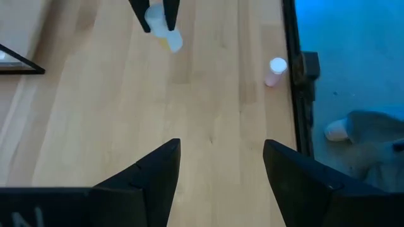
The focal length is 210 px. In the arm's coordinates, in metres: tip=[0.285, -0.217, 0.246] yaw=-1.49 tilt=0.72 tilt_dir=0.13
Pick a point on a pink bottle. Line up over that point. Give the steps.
Pink bottle: at (275, 71)
Where the gripper would land: (216, 181)
Error right in the picture ≈ 0.098 m
Error up in the picture ≈ 0.166 m
Picture right, in the arm's axes = (cos(yaw), sin(yaw)) = (cos(-1.49), sin(-1.49)) = (0.081, -0.997)
Picture up, in the arm's axes = (-sin(yaw), cos(yaw)) = (0.997, 0.081)
Move = error right × picture right + error up × picture up = 0.098 × (0.081, -0.997) + 0.166 × (0.997, 0.081) = (0.173, -0.084) m
New position = tip + move = (0.285, -0.217) + (0.173, -0.084) = (0.458, -0.301) m
Length of the move = √(0.173² + (-0.084)²) = 0.192 m
Lined up to begin with (within 0.02 m)? 0.192 ≥ 0.02, so no
